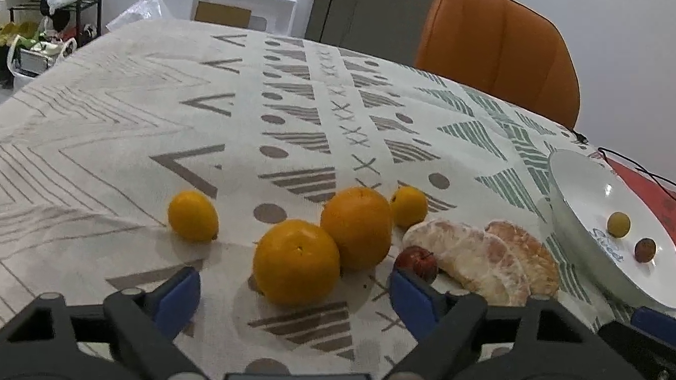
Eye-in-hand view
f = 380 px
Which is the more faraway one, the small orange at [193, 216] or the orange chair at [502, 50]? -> orange chair
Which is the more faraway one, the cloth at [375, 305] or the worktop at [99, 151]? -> worktop
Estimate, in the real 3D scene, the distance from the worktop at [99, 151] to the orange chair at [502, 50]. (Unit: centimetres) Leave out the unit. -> 82.2
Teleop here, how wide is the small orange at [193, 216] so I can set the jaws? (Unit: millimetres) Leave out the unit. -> 25
